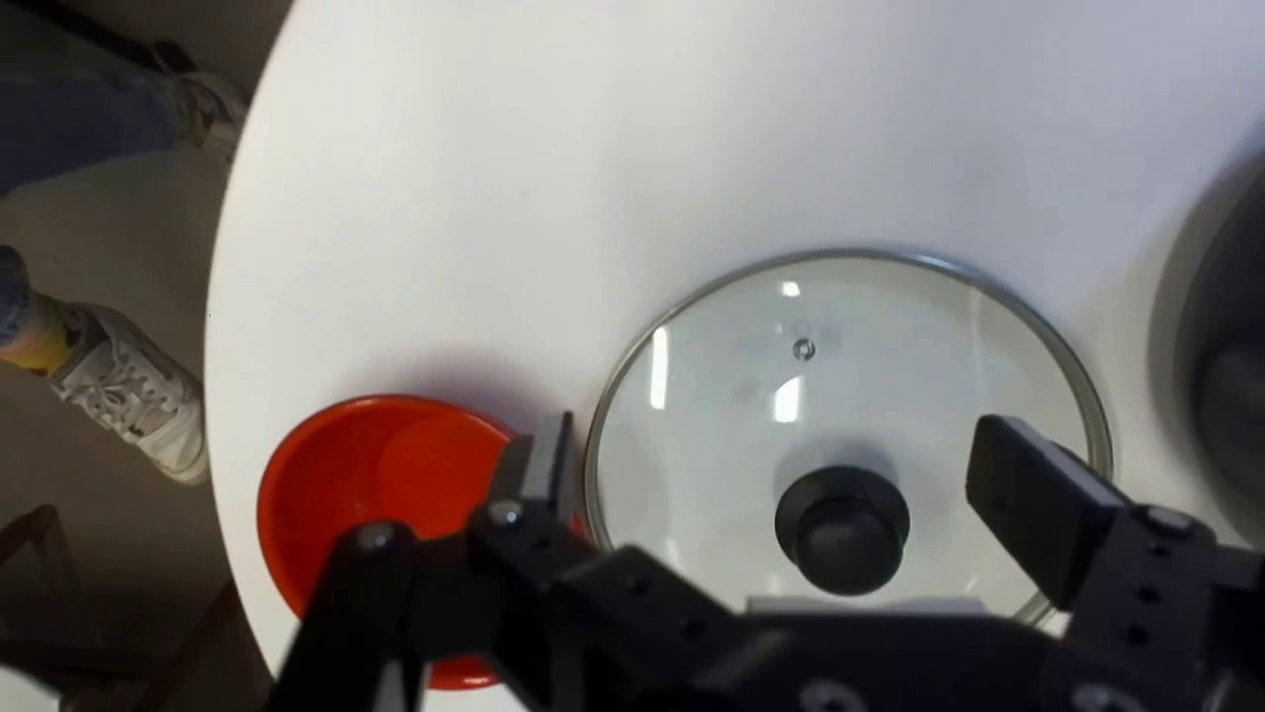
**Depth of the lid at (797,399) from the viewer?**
13.9in

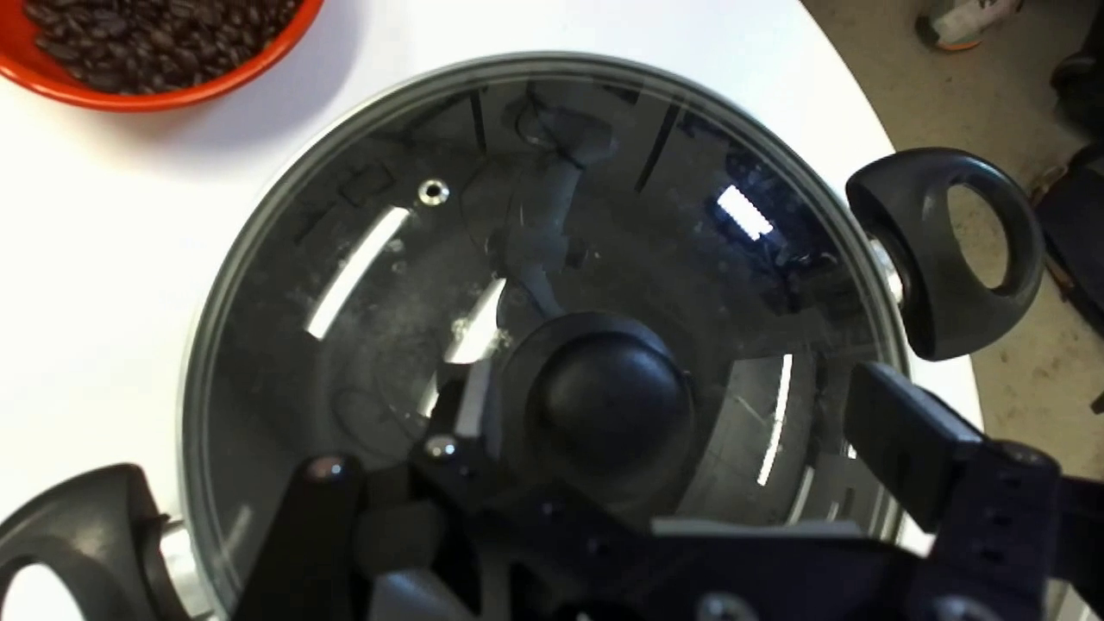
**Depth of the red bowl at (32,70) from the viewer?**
9.7in

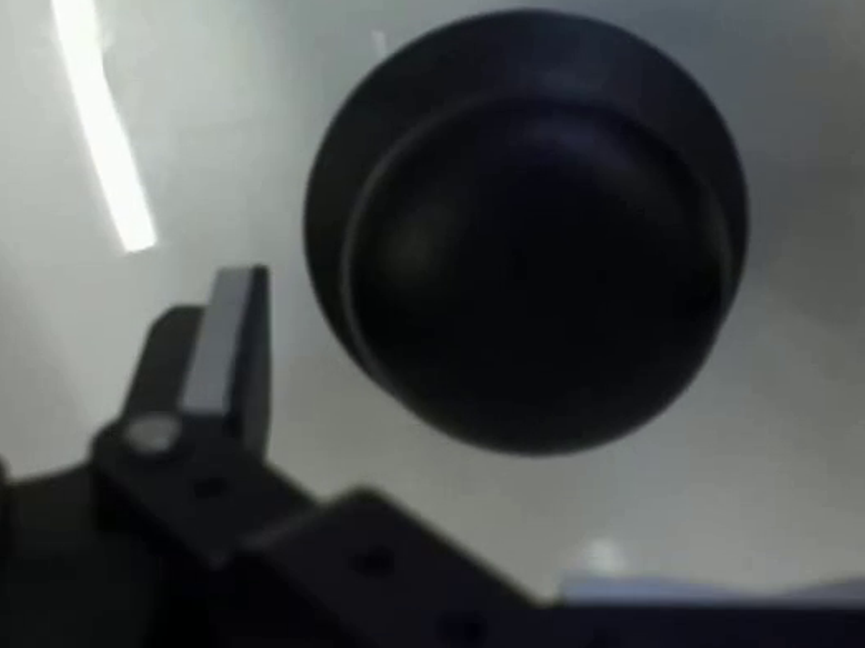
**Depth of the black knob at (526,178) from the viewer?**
5.7in

